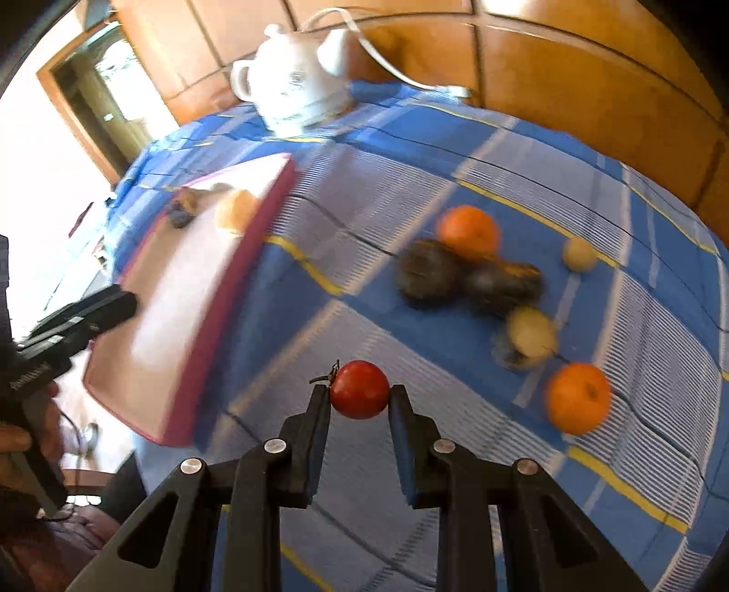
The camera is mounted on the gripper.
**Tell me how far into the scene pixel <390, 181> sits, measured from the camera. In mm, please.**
244

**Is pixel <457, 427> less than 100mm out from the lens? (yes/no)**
no

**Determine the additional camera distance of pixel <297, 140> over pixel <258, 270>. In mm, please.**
139

